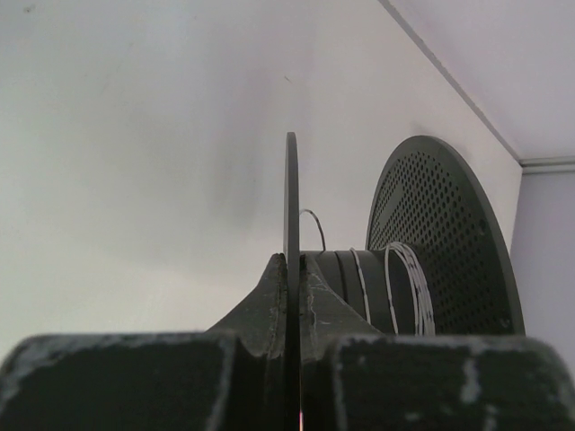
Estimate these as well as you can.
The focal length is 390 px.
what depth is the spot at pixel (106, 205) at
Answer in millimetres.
Roughly 293 millimetres from the viewpoint.
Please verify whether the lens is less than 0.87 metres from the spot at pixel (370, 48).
yes
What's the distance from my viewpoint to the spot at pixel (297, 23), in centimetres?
It's 40.8 centimetres away.
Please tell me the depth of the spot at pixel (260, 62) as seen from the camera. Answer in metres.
It's roughly 0.379 metres from the lens.
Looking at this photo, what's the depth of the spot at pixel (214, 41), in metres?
I'd say 0.346 metres.
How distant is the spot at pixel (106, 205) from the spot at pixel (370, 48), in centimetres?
I get 37.0 centimetres.
